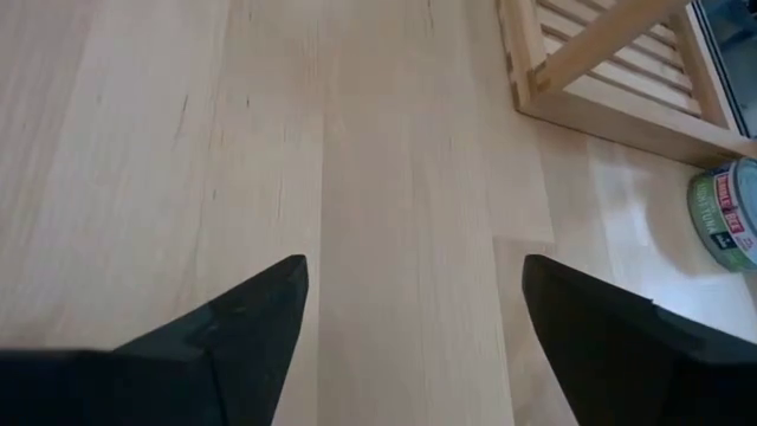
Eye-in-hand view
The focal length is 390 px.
[request] Check the distance from my fingertips to the can.
[reply] 30.4 cm
